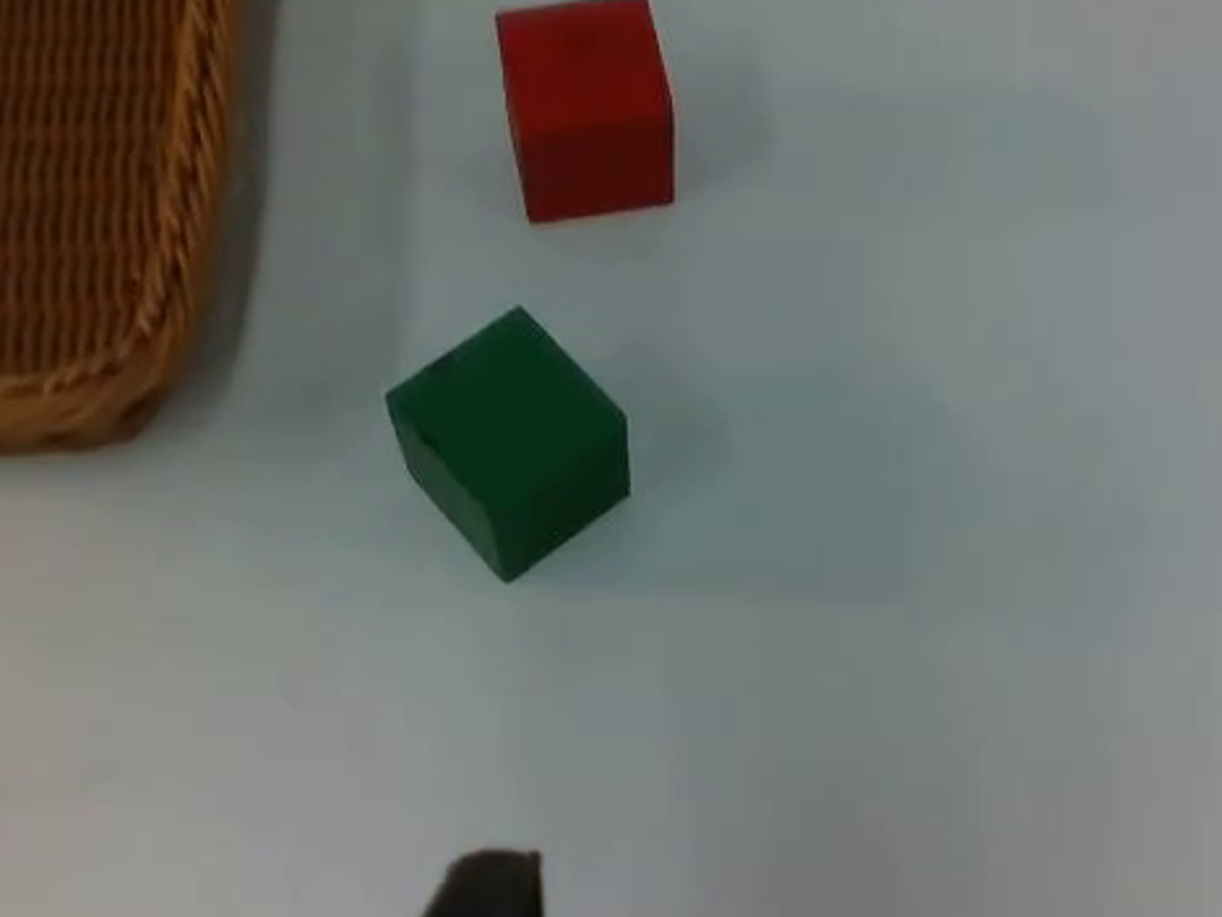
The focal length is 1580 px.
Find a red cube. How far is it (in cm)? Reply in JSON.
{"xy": [592, 115], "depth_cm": 48.8}
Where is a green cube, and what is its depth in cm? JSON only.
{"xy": [511, 436], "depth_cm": 44.0}
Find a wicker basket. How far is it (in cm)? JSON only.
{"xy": [6, 32], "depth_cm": 55.9}
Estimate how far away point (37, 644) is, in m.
0.47
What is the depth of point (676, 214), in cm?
53.1
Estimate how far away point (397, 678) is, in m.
0.46
